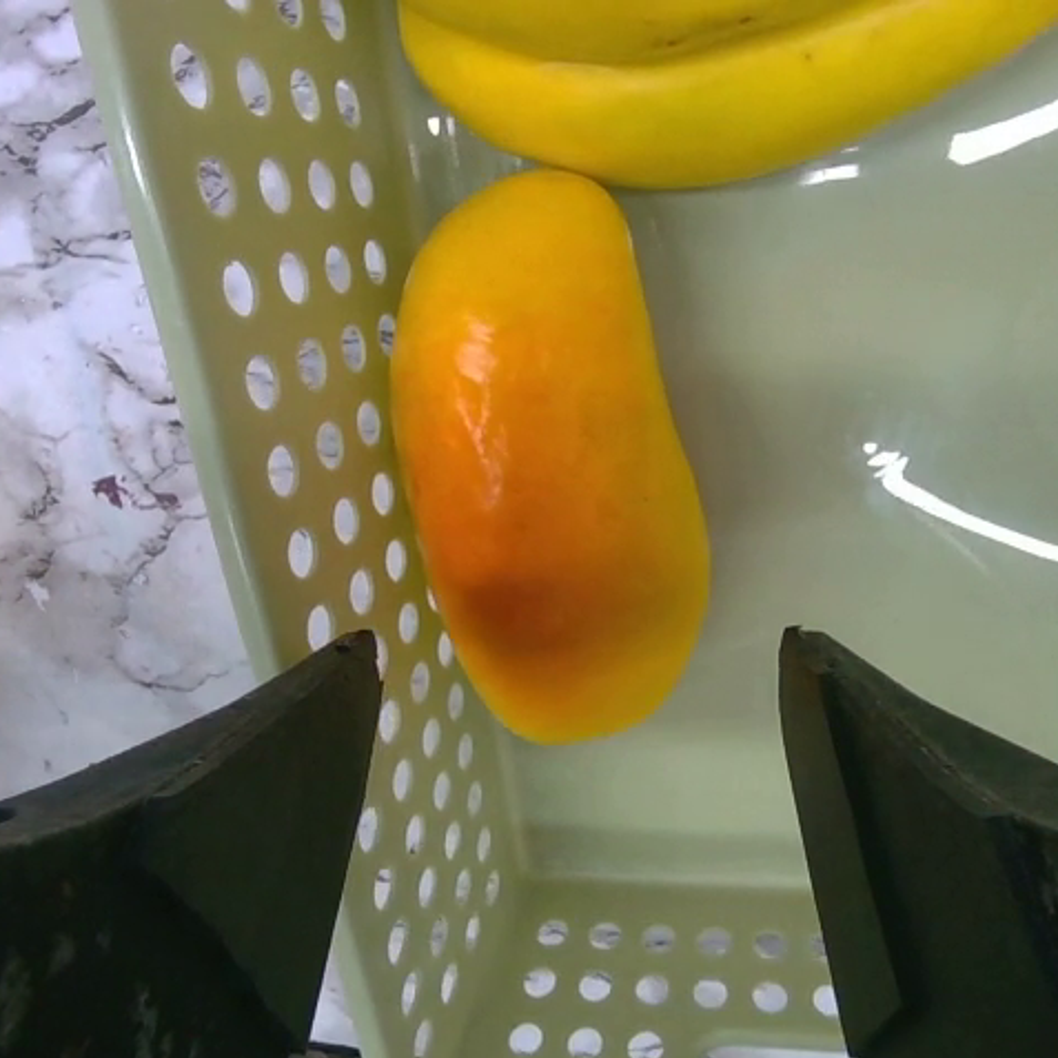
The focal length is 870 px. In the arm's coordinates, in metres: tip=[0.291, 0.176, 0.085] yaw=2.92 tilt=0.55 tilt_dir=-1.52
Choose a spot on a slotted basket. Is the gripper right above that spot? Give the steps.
Slotted basket: pixel (597, 899)
Where the gripper would land: (601, 609)
Offset right in the image ~ -0.012 m
Offset up in the image ~ -0.112 m
Image right, in the arm's axes = (cos(yaw), sin(yaw)) = (cos(2.92), sin(2.92)) = (-0.976, 0.220)
Image up, in the arm's axes = (-sin(yaw), cos(yaw)) = (-0.220, -0.976)
Move = offset right * image right + offset up * image up = -0.012 * (-0.976, 0.220) + (-0.112) * (-0.220, -0.976) = (0.036, 0.107) m
Goal = tip + move = (0.291, 0.176) + (0.036, 0.107) = (0.327, 0.283) m
Length of the move = sqrt(0.036**2 + 0.107**2) = 0.113 m
Lined up (within 0.02 m)? 0.113 >= 0.02, so no
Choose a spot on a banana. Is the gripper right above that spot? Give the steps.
Banana: pixel (746, 109)
Where the gripper would land: (601, 609)
Offset right in the image ~ 0.025 m
Offset up in the image ~ 0.087 m
Image right, in the arm's axes = (cos(yaw), sin(yaw)) = (cos(2.92), sin(2.92)) = (-0.976, 0.220)
Image up, in the arm's axes = (-sin(yaw), cos(yaw)) = (-0.220, -0.976)
Move = offset right * image right + offset up * image up = 0.025 * (-0.976, 0.220) + 0.087 * (-0.220, -0.976) = (-0.044, -0.079) m
Goal = tip + move = (0.291, 0.176) + (-0.044, -0.079) = (0.247, 0.097) m
Length of the move = sqrt((-0.044)**2 + (-0.079)**2) = 0.090 m
Lined up (within 0.02 m)? 0.090 >= 0.02, so no
